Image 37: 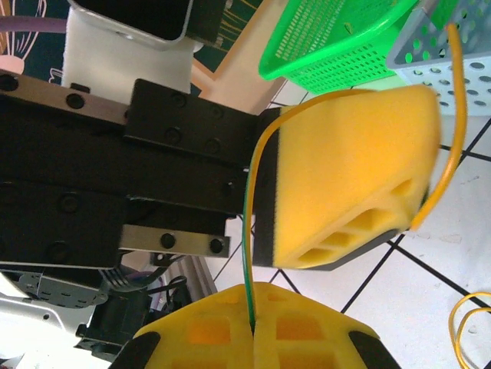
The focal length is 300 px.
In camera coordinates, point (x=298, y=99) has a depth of 529 millimeters.
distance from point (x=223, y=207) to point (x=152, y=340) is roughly 65 millimeters
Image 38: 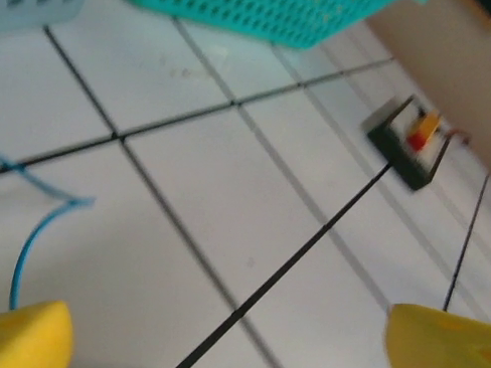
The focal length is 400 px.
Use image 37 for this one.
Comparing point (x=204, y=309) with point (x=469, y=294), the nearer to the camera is point (x=204, y=309).
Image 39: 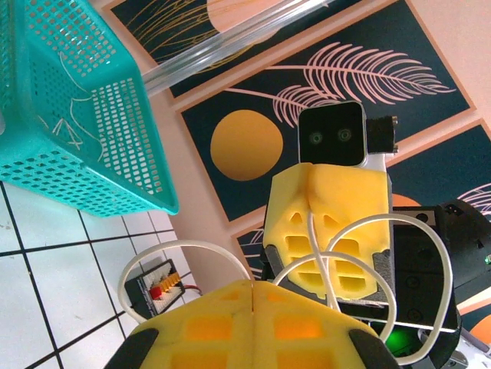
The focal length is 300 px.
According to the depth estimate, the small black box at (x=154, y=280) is 467 millimeters from the camera.
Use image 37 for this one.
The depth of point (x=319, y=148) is 89 millimeters.
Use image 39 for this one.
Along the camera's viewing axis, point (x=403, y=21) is 715 millimeters out.
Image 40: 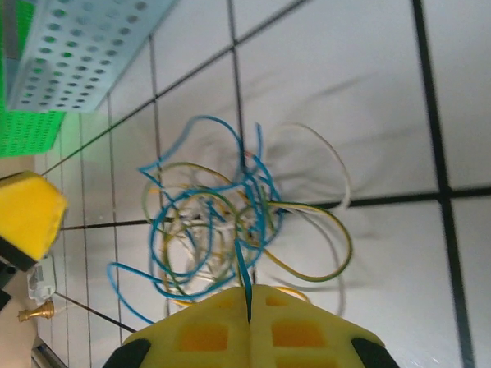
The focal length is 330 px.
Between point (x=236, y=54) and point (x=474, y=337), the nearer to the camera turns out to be point (x=474, y=337).
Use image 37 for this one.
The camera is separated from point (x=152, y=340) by 62 millimeters.
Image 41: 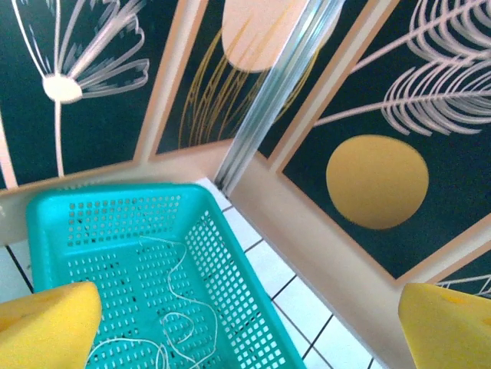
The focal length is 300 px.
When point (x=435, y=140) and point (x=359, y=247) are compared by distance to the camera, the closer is point (x=435, y=140).
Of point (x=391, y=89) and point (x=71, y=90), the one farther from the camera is point (x=391, y=89).
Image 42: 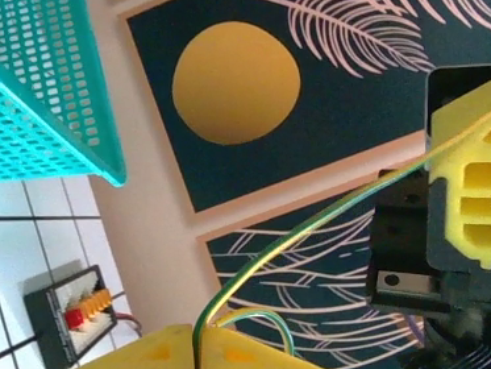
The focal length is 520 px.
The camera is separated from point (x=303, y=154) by 730 millimeters.
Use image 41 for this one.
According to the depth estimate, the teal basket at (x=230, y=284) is 456 millimeters from the camera.
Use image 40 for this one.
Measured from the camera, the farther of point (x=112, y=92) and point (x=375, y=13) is point (x=112, y=92).
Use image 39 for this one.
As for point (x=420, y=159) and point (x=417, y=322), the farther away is point (x=420, y=159).
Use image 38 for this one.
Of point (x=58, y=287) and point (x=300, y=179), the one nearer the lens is point (x=58, y=287).
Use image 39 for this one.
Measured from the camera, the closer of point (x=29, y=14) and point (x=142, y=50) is point (x=29, y=14).
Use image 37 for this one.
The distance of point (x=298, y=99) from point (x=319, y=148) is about 468 millimeters.
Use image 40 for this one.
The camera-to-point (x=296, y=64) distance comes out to 160 millimeters.
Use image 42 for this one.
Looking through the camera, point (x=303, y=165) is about 729 millimeters away.
